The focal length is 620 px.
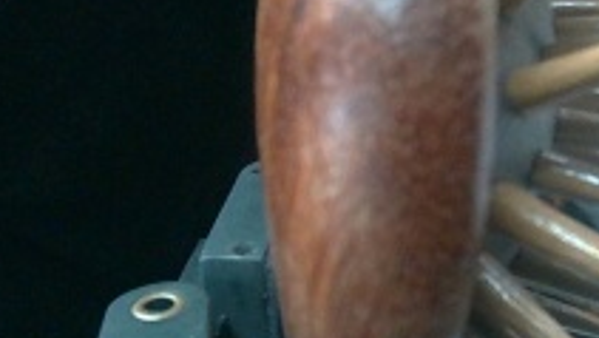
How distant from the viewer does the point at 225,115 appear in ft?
4.370

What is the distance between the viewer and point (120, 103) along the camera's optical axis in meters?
1.223

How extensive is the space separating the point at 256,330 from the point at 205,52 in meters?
1.251

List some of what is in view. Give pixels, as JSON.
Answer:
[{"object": "brush", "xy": [376, 157]}]

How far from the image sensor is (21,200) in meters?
1.165

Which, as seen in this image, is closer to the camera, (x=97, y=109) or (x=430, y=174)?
(x=430, y=174)

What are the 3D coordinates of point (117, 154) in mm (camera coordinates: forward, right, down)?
(1235, -348, -27)

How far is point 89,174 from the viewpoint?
1217 millimetres

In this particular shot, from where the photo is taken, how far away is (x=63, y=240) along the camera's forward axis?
3.979 feet

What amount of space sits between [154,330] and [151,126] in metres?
1.222

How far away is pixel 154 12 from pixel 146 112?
193 millimetres

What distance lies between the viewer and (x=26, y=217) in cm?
117.5

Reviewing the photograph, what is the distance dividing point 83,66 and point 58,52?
4.9 cm

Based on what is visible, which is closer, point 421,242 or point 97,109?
point 421,242

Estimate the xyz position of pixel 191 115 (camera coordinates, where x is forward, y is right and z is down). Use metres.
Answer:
(1.295, -0.218, -0.110)

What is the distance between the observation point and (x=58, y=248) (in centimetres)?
121.0

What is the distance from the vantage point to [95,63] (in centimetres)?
118.8
